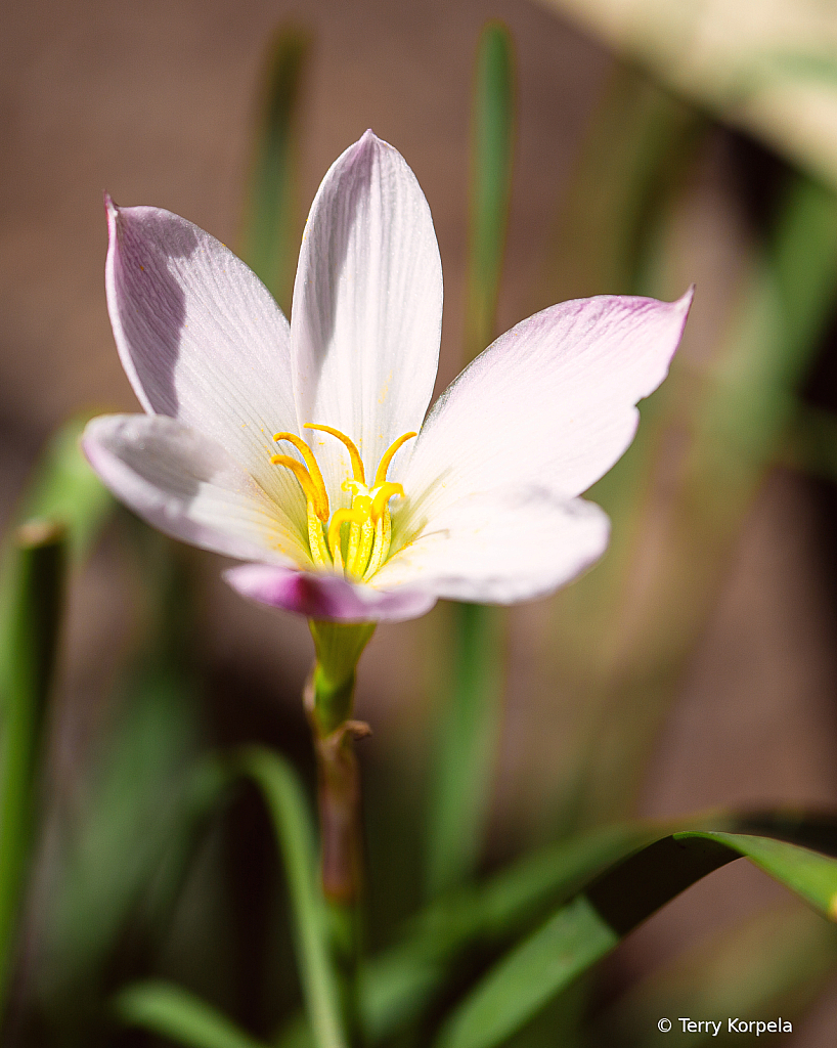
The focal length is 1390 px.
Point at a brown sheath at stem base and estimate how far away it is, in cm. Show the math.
Pixel: (339, 805)
Opposite edges: (311, 681), (345, 905)
Apparent span = √((345 − 311)² + (905 − 681)²) = 227 px
Real span ≈ 2.4 cm
Depth = focal length × real span / apparent span = 1390 × 2.4 / 227 = 14.7 cm
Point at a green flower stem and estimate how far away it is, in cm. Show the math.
Pixel: (340, 795)
Opposite edges: (334, 622), (352, 1041)
Apparent span = √((352 − 334)² + (1041 − 622)²) = 419 px
Real span ≈ 4.4 cm
Depth = focal length × real span / apparent span = 1390 × 4.4 / 419 = 14.6 cm
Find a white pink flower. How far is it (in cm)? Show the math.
Pixel: (359, 411)
Opposite edges: (121, 353), (611, 463)
Apparent span = √((611 − 121)² + (463 − 353)²) = 502 px
Real span ≈ 4.9 cm
Depth = focal length × real span / apparent span = 1390 × 4.9 / 502 = 13.6 cm
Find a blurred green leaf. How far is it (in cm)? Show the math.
Pixel: (471, 619)
Opposite edges: (445, 889), (495, 23)
Apparent span = √((495 − 445)² + (889 − 23)²) = 867 px
Real span ≈ 12.7 cm
Depth = focal length × real span / apparent span = 1390 × 12.7 / 867 = 20.4 cm
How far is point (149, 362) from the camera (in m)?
0.131
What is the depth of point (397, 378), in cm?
14.6
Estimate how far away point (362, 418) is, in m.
0.148
